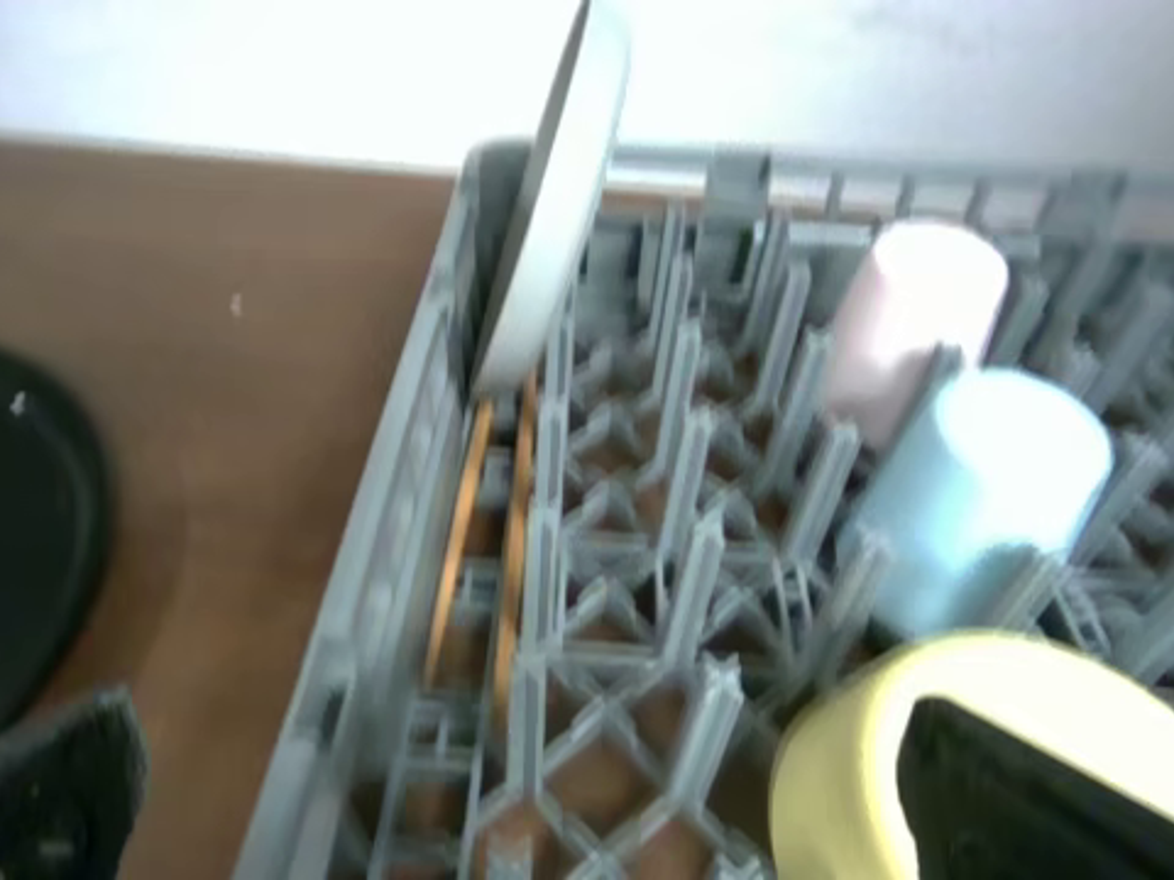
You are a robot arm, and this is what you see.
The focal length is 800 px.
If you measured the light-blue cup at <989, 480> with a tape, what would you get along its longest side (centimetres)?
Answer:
roughly 10.6 centimetres
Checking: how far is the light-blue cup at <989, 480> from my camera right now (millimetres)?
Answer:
roughly 253 millimetres
